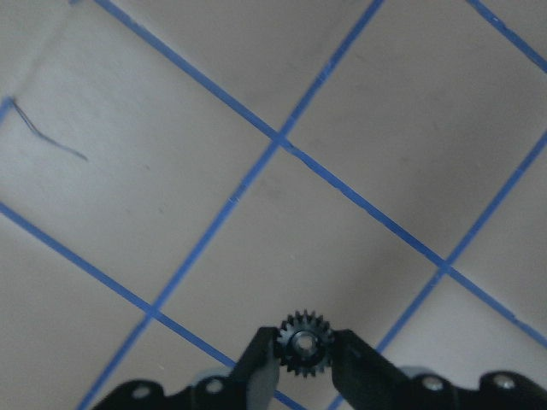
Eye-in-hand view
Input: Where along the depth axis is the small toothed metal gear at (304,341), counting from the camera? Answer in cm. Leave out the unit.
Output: 14.7
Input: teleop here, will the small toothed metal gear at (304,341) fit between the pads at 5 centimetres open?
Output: yes
